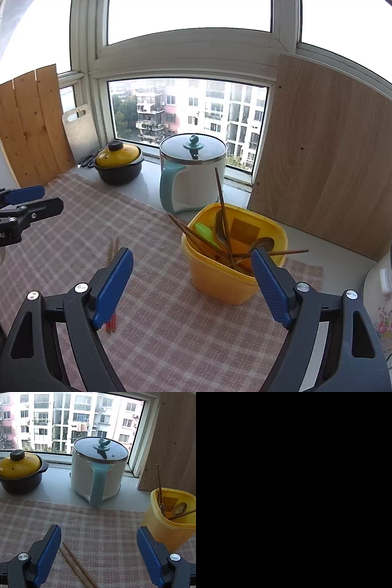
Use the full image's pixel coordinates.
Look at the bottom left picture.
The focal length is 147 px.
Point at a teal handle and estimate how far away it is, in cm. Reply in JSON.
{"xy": [99, 473], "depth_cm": 35.3}
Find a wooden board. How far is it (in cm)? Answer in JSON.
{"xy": [192, 454], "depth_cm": 46.1}
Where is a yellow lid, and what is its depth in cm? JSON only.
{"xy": [18, 473], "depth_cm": 37.9}
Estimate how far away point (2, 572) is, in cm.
6.3
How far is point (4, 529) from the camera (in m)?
0.32
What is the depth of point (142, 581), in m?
0.28
